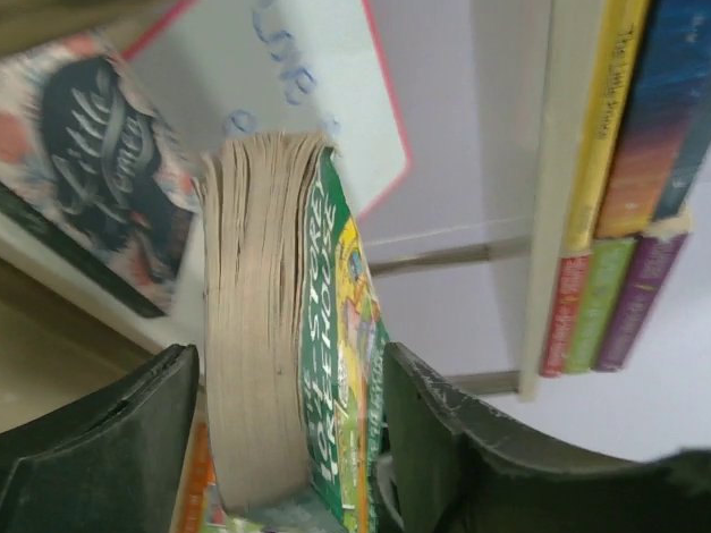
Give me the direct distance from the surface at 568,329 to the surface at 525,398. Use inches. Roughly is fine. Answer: about 6 in
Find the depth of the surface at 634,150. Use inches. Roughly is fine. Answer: about 8 in
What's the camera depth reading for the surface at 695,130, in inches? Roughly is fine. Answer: about 8 in
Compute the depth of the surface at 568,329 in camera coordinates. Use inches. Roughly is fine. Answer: about 14 in
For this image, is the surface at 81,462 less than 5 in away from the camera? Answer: yes
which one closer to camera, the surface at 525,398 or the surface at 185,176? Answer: the surface at 185,176
